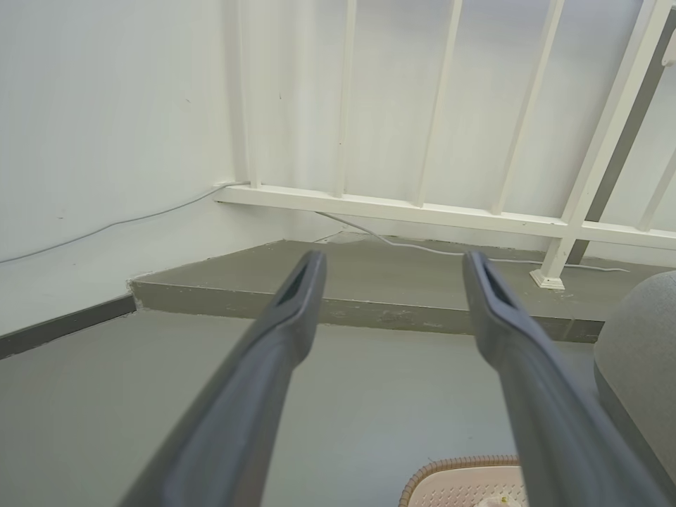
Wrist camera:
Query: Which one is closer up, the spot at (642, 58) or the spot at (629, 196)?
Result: spot at (642, 58)
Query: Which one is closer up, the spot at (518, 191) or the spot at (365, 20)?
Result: spot at (365, 20)
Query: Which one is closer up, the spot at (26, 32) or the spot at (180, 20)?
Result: spot at (26, 32)
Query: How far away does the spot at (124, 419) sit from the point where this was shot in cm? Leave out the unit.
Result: 58.9
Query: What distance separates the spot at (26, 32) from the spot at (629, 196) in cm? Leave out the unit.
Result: 137.3
